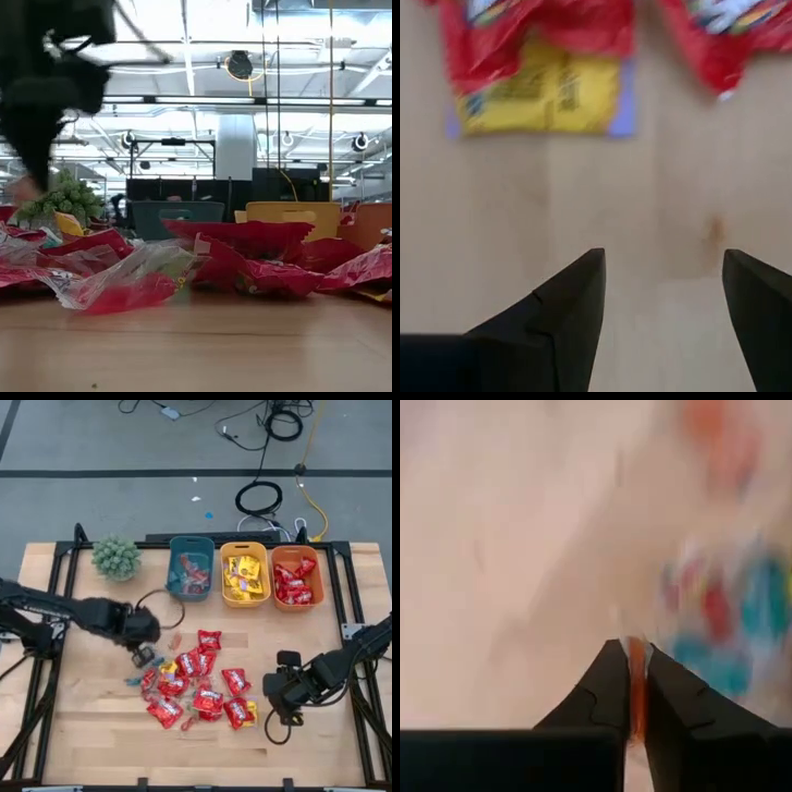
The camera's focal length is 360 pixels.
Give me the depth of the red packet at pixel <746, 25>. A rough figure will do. 125 mm.
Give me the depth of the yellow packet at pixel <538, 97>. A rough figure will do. 141 mm.
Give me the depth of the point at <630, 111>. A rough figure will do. 149 mm.
